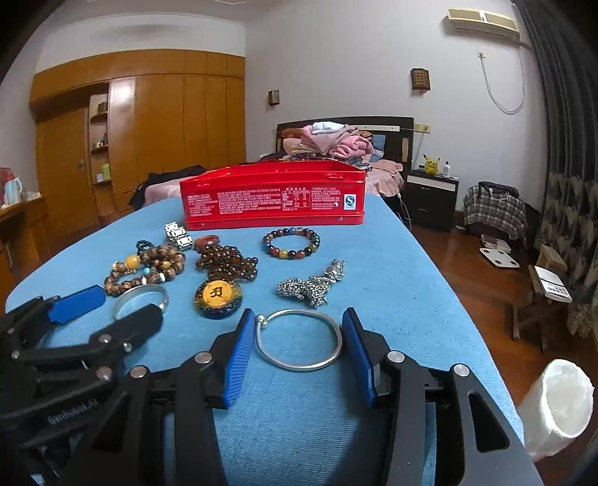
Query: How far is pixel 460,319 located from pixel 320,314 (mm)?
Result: approx. 93 millimeters
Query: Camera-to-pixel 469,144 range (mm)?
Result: approx. 1563 millimeters
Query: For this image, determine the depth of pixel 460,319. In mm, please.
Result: approx. 118 millimeters
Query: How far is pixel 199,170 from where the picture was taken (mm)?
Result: approx. 1827 millimeters
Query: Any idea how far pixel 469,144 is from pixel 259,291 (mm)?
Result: approx. 2432 millimeters
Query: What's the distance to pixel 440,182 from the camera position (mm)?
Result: approx. 1599 millimeters
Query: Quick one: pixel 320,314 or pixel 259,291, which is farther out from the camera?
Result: pixel 259,291
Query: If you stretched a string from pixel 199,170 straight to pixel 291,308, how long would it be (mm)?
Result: approx. 2062 millimeters
